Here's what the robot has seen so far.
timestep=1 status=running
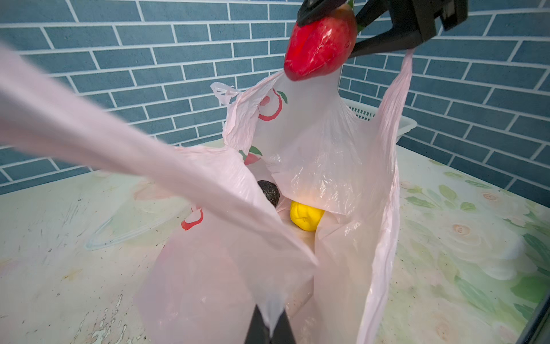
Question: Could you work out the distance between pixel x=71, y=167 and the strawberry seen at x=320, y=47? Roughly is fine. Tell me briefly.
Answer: Looks like 689mm.

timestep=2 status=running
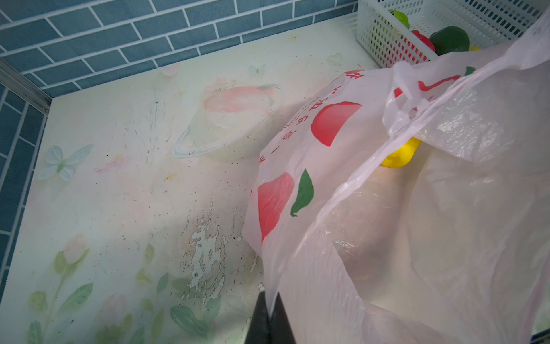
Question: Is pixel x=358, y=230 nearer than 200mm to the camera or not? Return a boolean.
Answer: False

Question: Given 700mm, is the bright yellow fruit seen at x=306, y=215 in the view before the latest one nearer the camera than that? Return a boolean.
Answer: True

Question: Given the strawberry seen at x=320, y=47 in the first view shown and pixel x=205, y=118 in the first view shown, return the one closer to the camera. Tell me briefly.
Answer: The strawberry seen at x=320, y=47 in the first view shown.

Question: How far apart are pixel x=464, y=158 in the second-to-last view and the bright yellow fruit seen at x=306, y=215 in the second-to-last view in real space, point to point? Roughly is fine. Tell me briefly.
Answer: Just about 539mm.

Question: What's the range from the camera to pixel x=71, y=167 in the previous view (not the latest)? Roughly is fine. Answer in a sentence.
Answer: It's about 523mm away.

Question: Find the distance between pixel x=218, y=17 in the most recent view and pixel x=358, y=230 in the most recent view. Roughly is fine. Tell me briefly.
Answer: Roughly 565mm in a straight line.

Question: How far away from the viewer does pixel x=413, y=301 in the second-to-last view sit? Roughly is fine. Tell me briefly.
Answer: Depth: 263mm.

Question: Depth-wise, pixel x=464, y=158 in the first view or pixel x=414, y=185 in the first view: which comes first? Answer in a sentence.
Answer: Pixel x=414, y=185 in the first view is closest.

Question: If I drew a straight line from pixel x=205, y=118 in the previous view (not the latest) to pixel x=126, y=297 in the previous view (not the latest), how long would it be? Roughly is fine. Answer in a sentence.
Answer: They're about 519mm apart.

